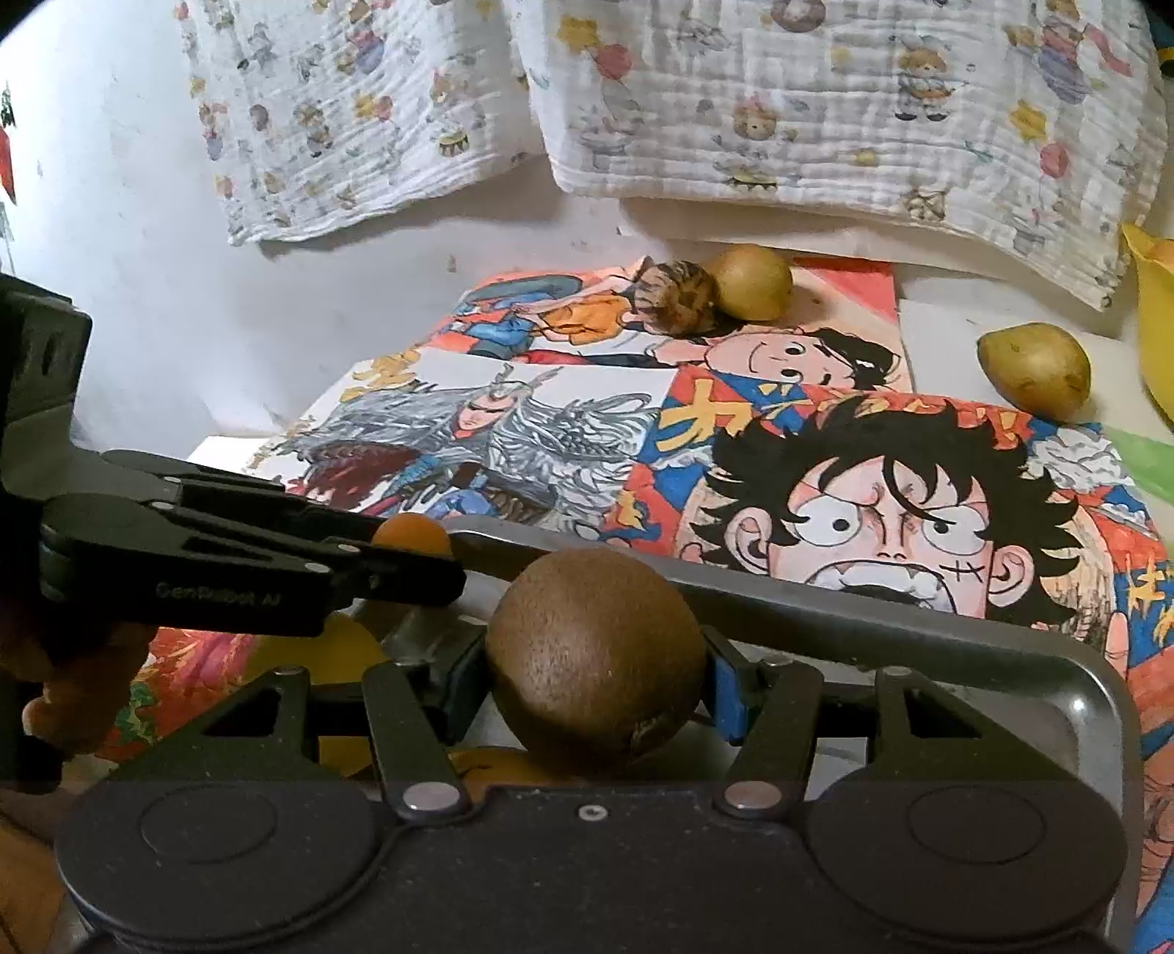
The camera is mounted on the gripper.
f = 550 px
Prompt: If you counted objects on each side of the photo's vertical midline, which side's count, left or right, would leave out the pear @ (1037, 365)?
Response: left

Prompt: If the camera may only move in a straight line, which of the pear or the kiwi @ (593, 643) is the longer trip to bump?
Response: the pear

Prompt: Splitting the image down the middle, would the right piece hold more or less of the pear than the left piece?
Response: more

